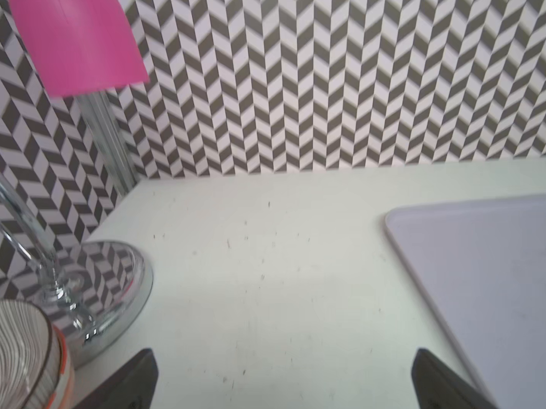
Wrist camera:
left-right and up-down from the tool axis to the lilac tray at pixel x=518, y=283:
239 mm to the right, 82 mm down.
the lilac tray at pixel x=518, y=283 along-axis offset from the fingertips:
126 mm.
